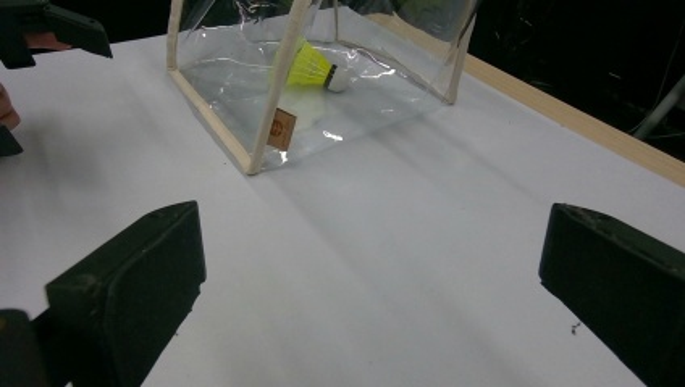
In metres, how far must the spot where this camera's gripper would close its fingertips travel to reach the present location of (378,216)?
0.158

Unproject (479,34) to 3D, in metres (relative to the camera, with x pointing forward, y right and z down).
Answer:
(1.520, 0.596, -0.690)

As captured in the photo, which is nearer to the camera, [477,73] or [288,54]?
[288,54]

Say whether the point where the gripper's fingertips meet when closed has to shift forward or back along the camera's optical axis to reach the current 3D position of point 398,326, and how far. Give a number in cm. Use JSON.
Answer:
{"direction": "forward", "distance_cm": 9.7}

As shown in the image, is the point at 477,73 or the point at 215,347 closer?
the point at 215,347

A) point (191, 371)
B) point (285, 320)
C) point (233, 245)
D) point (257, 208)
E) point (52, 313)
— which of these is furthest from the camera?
point (257, 208)

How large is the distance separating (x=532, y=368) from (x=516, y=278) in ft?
0.197

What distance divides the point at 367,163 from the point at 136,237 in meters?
0.254

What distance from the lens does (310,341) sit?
0.654ft

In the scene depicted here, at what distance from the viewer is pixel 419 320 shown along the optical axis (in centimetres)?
21.4

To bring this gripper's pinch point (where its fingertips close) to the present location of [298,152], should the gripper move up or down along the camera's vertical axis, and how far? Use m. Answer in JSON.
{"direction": "up", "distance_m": 0.043}

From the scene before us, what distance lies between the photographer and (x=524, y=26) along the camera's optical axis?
164.3 cm

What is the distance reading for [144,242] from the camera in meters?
0.066

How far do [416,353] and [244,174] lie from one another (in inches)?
7.30

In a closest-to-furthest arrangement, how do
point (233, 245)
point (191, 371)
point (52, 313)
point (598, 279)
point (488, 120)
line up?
point (52, 313) → point (598, 279) → point (191, 371) → point (233, 245) → point (488, 120)

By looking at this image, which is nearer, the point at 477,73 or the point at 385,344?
the point at 385,344

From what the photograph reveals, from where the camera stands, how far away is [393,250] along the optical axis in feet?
0.813

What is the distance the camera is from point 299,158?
0.309 metres

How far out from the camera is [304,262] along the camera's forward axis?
9.28 inches

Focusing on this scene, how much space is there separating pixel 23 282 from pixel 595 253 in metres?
0.283

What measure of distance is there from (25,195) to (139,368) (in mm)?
277

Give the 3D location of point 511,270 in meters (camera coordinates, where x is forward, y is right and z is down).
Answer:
(0.244, 0.118, 0.054)

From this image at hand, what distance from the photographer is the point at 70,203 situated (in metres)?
0.253

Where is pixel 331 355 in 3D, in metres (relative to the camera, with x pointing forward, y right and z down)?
(0.195, -0.006, 0.091)

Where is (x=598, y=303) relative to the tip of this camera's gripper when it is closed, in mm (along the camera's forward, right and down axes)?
(-38, 46, 17)

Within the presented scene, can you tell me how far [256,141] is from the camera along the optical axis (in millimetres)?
276
